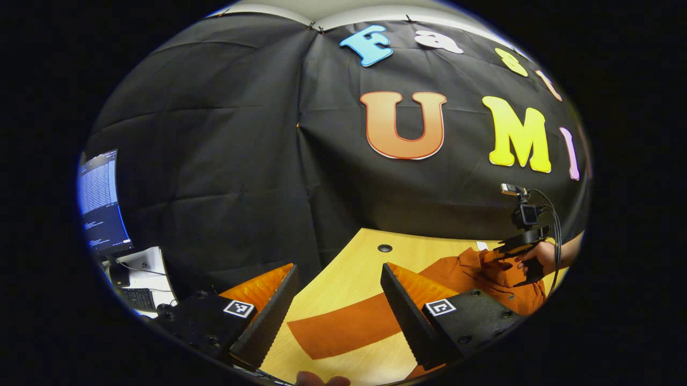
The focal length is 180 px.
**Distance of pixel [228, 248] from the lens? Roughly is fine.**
53 centimeters

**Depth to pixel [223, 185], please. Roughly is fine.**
51 centimeters

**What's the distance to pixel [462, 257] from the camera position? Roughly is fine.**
43 centimeters

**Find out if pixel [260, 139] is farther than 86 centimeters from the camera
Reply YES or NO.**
NO

